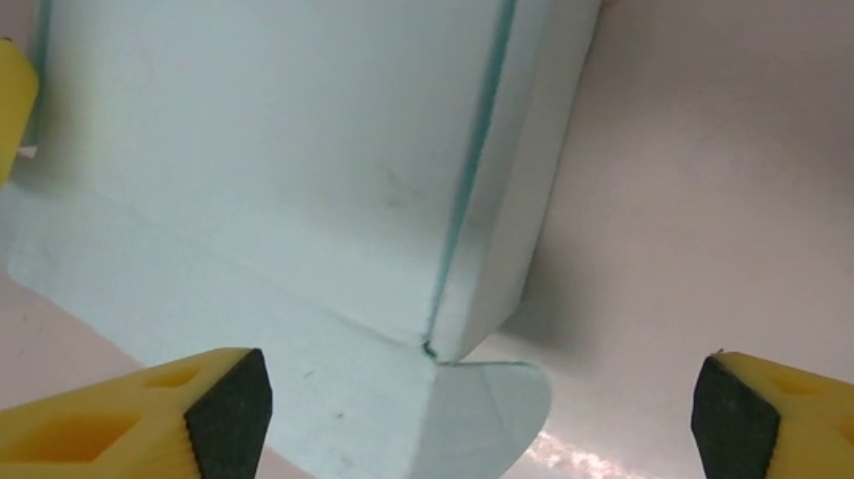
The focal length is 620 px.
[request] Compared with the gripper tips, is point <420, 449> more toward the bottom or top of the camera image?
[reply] bottom
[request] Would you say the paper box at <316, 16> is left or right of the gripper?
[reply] left
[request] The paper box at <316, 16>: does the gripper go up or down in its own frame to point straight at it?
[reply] up
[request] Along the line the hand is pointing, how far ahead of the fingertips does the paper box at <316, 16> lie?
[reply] 60 mm
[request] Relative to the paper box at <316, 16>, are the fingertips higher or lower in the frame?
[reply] lower
